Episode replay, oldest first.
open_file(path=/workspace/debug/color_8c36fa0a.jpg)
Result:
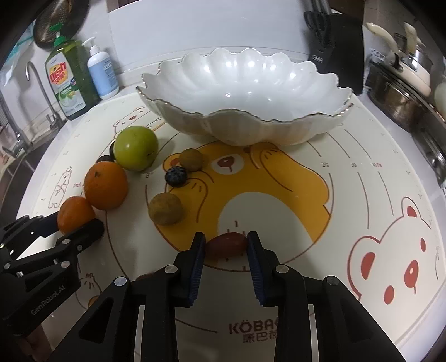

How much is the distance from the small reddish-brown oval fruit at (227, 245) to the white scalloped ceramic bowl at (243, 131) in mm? 83
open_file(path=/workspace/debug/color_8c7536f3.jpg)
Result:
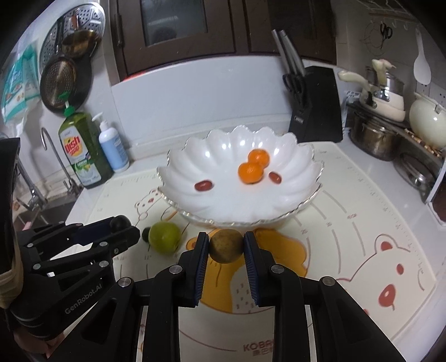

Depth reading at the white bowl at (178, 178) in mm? 321
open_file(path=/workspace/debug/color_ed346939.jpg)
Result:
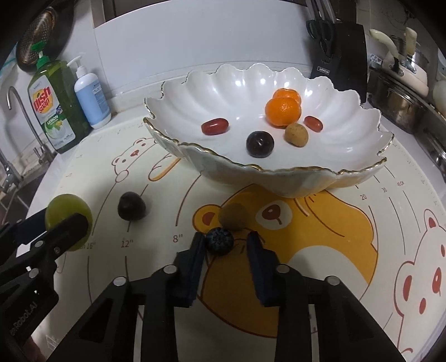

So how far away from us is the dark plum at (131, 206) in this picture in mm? 133
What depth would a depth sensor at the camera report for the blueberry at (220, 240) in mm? 118
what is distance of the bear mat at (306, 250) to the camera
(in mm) 120
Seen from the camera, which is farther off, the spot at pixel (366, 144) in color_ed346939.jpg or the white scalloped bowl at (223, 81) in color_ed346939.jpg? white scalloped bowl at (223, 81) in color_ed346939.jpg
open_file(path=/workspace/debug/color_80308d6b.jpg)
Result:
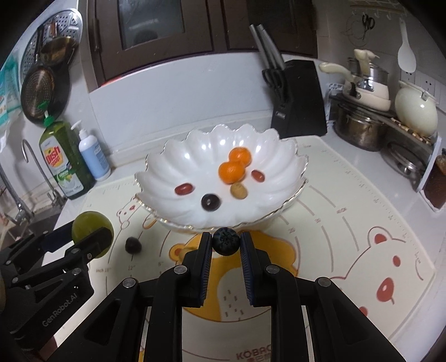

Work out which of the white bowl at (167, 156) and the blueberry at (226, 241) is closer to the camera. blueberry
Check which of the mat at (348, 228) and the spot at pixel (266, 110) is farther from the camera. spot at pixel (266, 110)
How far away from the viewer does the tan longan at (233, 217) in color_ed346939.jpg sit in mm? 126
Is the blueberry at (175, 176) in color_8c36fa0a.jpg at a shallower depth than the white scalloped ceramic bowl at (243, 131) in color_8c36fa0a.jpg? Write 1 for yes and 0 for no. 0
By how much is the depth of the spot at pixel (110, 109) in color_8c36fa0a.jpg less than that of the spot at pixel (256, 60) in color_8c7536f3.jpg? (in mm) 91
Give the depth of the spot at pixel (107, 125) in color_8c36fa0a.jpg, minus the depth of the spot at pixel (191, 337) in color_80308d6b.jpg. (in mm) 100
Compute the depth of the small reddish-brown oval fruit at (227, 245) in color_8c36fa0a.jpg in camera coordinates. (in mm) 113
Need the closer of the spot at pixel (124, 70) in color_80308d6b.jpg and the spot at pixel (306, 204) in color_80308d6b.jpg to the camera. spot at pixel (306, 204) in color_80308d6b.jpg
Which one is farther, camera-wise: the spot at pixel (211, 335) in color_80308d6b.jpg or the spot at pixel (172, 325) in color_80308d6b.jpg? spot at pixel (211, 335) in color_80308d6b.jpg
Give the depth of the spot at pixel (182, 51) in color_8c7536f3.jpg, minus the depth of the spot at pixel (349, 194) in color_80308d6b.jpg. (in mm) 98
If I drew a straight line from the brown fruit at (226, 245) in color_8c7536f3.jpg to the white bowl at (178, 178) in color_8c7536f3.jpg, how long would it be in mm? 237
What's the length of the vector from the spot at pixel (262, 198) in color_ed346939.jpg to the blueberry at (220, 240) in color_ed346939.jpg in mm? 59
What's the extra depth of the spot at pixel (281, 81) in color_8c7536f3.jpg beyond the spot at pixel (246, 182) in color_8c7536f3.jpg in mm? 102
